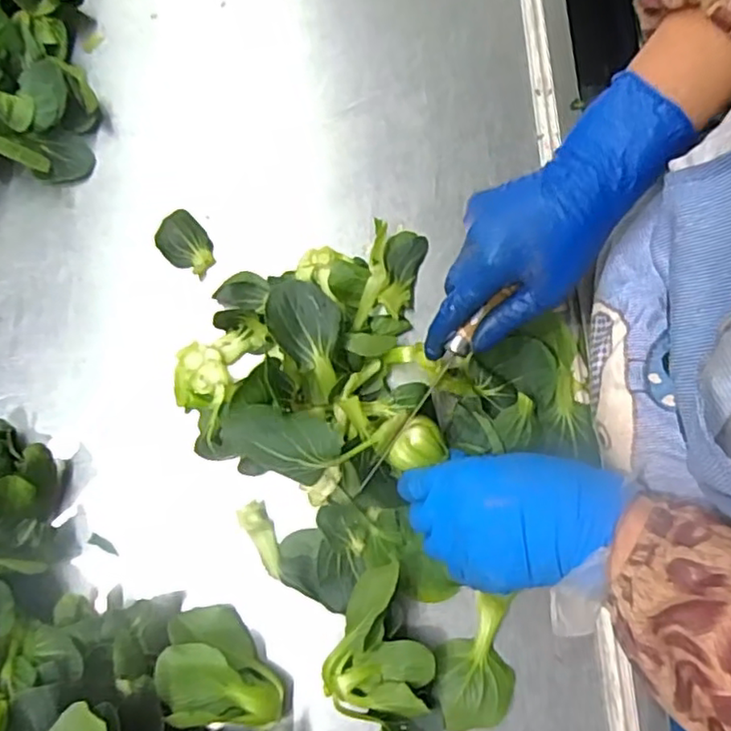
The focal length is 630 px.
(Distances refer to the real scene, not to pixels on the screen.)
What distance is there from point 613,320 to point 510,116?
20.3 cm

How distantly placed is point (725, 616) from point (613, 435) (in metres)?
0.099

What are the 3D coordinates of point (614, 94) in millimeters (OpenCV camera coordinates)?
(138, -150, 341)

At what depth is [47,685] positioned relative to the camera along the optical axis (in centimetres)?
34.1

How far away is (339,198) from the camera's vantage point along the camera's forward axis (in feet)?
1.503

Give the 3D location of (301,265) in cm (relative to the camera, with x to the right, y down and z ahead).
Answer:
(-4.5, -7.1, 44.7)

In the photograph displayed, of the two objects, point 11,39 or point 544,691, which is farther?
point 11,39

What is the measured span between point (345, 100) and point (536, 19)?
164mm

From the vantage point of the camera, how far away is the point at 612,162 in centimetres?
33.8

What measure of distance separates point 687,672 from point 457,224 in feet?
0.987

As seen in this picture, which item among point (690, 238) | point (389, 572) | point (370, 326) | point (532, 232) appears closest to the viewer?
point (690, 238)

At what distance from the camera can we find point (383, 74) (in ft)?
1.568

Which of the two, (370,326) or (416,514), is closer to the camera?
(416,514)

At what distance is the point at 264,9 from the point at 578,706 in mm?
544

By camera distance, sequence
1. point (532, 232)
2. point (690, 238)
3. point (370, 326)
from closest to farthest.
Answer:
point (690, 238), point (532, 232), point (370, 326)

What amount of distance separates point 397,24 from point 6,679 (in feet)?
1.674

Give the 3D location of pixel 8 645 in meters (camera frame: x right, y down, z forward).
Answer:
(-0.202, 0.158, 0.368)

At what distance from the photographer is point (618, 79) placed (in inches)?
13.44

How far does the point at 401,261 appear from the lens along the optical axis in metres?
0.438

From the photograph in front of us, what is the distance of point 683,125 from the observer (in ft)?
1.067

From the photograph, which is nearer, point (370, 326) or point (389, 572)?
point (389, 572)

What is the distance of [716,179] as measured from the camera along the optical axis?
0.248m

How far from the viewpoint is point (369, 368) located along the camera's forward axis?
1.378ft
